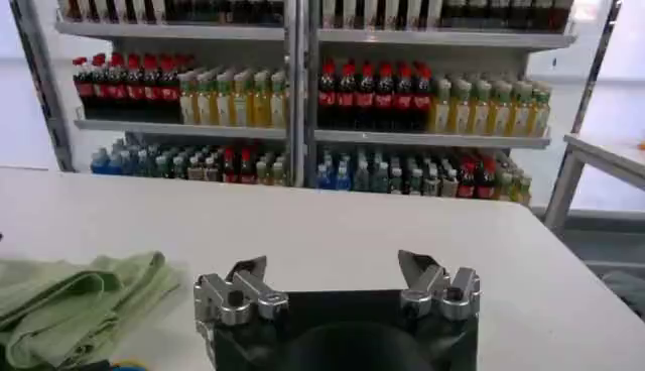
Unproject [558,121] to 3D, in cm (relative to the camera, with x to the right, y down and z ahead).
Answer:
(117.9, -35.8, 167.7)

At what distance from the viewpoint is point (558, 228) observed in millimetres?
1175

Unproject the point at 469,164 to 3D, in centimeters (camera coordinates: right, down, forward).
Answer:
(56.5, -10.8, 132.0)

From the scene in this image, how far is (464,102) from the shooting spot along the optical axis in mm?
1218

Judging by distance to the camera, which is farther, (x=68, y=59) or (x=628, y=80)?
(x=68, y=59)

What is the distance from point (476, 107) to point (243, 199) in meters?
1.00

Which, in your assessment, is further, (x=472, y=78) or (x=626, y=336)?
(x=472, y=78)

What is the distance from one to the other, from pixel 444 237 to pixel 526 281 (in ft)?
0.39

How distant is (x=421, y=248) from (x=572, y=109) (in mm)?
1707

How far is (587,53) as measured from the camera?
1.55m

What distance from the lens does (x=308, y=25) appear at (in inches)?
44.51

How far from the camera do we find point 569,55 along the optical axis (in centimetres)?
154.4

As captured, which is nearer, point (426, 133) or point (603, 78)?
point (426, 133)

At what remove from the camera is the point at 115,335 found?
1.002 ft

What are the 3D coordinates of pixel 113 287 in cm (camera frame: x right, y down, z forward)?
(-21.3, 9.5, 33.0)

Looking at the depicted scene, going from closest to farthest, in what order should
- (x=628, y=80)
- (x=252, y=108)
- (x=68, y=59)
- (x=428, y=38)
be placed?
(x=428, y=38)
(x=252, y=108)
(x=628, y=80)
(x=68, y=59)

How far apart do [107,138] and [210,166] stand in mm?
1052

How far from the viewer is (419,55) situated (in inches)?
56.94

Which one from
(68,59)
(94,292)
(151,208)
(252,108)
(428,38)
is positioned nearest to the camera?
(94,292)

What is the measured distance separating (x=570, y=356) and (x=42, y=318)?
0.47 metres

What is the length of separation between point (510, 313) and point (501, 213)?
253mm

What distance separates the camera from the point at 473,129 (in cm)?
125.7

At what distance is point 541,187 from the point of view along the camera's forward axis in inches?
70.93
